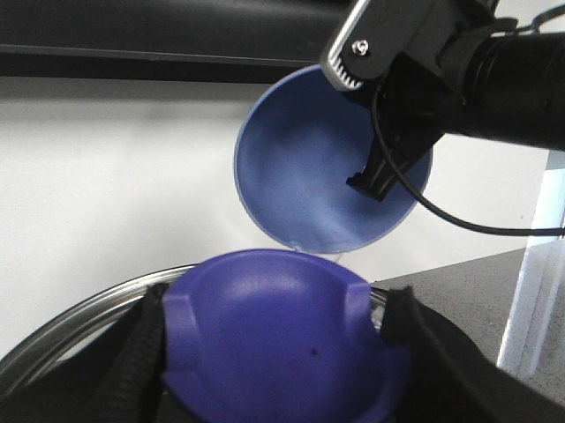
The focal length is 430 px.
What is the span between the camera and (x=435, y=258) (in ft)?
2.339

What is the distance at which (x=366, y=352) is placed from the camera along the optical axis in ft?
0.336

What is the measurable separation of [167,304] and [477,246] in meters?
0.744

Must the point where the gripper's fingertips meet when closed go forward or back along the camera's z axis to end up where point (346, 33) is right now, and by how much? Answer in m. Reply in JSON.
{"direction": "forward", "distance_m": 0.081}

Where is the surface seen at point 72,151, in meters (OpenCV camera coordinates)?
(-0.204, -0.042, 0.426)

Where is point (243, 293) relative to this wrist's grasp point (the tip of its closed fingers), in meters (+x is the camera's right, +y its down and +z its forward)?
(-0.010, -0.006, 0.002)

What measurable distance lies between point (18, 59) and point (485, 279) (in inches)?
26.45

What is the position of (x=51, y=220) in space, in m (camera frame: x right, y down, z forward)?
(-0.230, 0.027, 0.437)

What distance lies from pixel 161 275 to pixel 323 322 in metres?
0.098

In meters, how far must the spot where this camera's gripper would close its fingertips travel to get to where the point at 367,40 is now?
0.137

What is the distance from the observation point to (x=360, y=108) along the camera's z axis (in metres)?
0.328

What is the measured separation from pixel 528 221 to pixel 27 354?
0.828m

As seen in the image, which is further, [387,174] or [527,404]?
[387,174]

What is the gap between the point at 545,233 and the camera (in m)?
0.278

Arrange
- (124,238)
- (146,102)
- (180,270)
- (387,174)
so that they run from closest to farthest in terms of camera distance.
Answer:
1. (180,270)
2. (387,174)
3. (146,102)
4. (124,238)

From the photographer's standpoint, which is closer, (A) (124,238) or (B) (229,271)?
(B) (229,271)

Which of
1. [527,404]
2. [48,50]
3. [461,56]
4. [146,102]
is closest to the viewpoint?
[527,404]

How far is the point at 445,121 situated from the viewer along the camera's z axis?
0.243m

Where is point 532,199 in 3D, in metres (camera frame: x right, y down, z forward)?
(0.441, 0.010, 0.776)

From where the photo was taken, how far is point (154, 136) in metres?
0.457

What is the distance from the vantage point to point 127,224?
47.2 centimetres

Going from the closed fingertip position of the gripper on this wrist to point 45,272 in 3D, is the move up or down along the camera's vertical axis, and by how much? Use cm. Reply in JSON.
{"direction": "down", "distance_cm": 4.8}

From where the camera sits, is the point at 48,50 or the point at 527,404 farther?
the point at 48,50

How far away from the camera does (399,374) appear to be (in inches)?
3.84

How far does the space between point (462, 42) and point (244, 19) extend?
10.33 inches

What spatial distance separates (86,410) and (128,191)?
16.69 inches

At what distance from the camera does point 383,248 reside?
65.7cm
